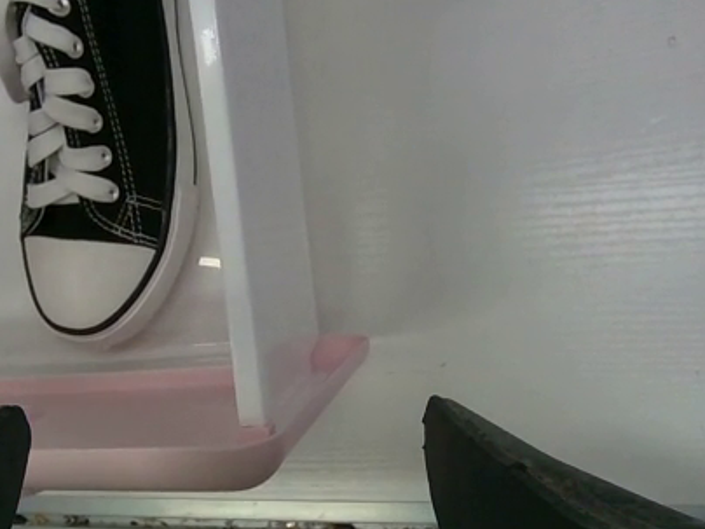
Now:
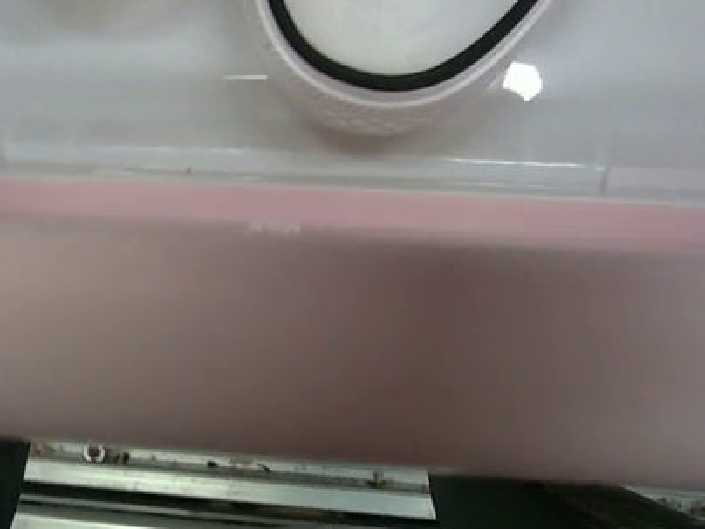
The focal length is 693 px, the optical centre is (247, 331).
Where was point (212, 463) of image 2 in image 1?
[133, 522]
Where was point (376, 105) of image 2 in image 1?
[89, 340]
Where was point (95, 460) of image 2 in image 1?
[62, 524]
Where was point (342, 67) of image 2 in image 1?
[66, 328]
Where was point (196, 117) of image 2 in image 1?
[50, 339]
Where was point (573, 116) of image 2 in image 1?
[220, 315]
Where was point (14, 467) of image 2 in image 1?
on the gripper
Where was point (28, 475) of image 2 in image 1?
out of view
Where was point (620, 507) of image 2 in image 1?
on the gripper
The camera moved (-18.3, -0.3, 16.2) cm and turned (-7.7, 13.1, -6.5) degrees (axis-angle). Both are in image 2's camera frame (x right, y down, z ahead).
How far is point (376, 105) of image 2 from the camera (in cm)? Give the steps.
Match in image 1: (89, 340)
Lens distortion: small
Without the rotation = (89, 340) rotated by (7.7, -13.1, 6.5) degrees = (-87, 214)
Parallax in x = -87 - 376 = -463 px
Pixels from centre = -87 - 247 = -334 px
Depth = (focal length * move right - pixels from centre * move ahead) / parallax = (693 * (-18.3) - (-334) * 16.2) / (-463) = (-12681.9 - (-5410.8)) / (-463) = -7271.1 / (-463) = 15.7 cm
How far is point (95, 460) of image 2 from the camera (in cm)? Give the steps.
Match in image 1: (62, 524)
Lens distortion: small
Without the rotation = (62, 524) rotated by (7.7, -13.1, 6.5) degrees = (-132, 407)
Parallax in x = -132 - 95 = -227 px
Pixels from centre = -132 - 247 = -379 px
Depth = (focal length * move right - pixels from centre * move ahead) / parallax = (693 * (-18.3) - (-379) * 16.2) / (-227) = (-12681.9 - (-6139.8)) / (-227) = -6542.1 / (-227) = 28.8 cm
